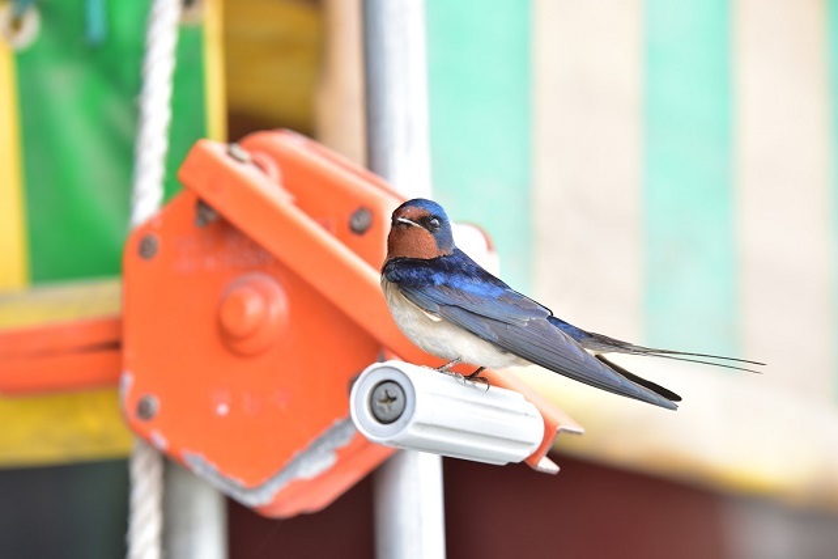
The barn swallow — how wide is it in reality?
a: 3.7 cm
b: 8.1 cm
a
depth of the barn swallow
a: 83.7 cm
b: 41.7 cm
a
